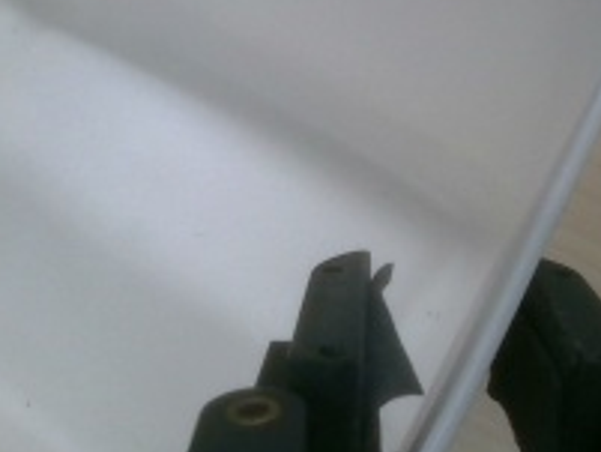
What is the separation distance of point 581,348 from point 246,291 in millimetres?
173

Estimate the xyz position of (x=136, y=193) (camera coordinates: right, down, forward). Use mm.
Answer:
(-61, -12, 258)

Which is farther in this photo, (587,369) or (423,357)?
(423,357)

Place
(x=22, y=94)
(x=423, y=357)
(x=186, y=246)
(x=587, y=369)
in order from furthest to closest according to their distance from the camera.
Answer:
(x=22, y=94) → (x=186, y=246) → (x=423, y=357) → (x=587, y=369)

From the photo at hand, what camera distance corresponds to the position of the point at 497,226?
23.3 centimetres

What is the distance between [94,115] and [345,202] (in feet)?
0.358

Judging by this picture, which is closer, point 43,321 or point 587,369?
point 587,369

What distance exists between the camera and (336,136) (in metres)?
0.257

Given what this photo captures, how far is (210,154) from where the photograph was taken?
0.867 ft

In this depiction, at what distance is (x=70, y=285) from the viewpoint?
24.0 centimetres

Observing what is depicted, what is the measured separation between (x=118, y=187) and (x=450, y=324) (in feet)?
0.446

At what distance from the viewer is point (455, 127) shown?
229 millimetres

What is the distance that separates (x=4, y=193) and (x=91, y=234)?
0.129ft

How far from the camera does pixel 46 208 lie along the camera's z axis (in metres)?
0.257

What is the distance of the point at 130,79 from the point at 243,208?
0.264 ft

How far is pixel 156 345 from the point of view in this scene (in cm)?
22.7

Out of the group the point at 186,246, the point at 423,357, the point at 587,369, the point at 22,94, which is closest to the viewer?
the point at 587,369

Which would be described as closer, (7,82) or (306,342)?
(306,342)

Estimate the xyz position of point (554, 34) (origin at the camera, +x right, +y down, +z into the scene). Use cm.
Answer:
(7.5, -5.7, 18.8)

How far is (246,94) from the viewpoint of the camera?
270 mm

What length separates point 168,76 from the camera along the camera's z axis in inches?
11.11

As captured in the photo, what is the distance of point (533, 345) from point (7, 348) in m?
0.199

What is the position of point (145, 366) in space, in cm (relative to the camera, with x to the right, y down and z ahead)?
(-5.1, 4.7, 22.4)
